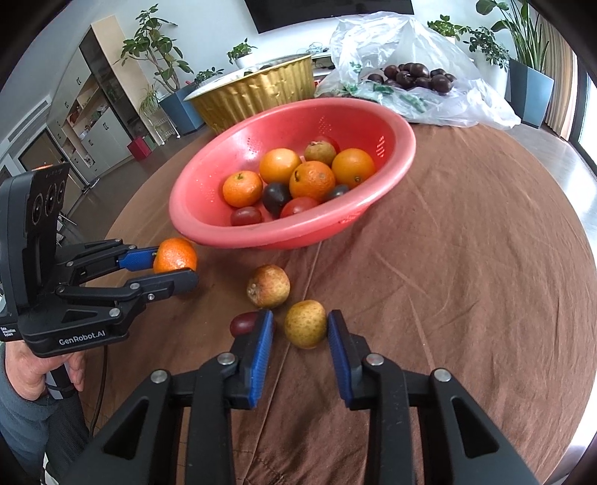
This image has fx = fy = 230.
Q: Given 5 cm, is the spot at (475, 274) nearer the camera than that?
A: no
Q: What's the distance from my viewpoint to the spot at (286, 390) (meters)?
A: 0.114 m
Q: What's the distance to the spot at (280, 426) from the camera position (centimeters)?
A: 10.3 cm
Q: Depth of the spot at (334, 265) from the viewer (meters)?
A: 0.153 m
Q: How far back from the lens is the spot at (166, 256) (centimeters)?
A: 15.0 cm
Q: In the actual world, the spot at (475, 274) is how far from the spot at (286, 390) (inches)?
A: 5.5 in
